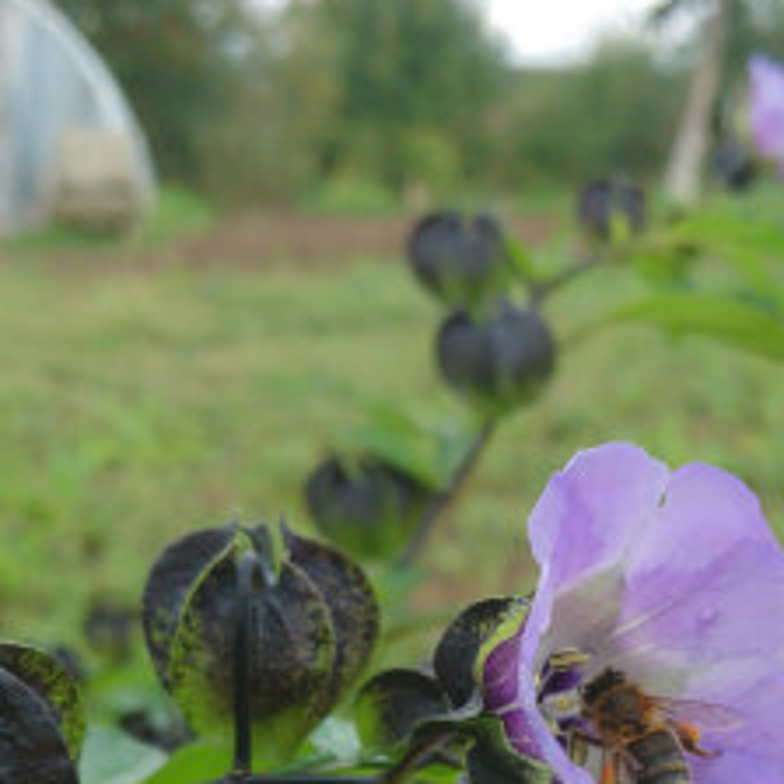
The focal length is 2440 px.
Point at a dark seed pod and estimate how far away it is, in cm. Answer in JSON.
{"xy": [257, 631], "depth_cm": 21.5}
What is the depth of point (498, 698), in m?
0.202
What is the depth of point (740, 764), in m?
0.222
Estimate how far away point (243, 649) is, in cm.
21.4
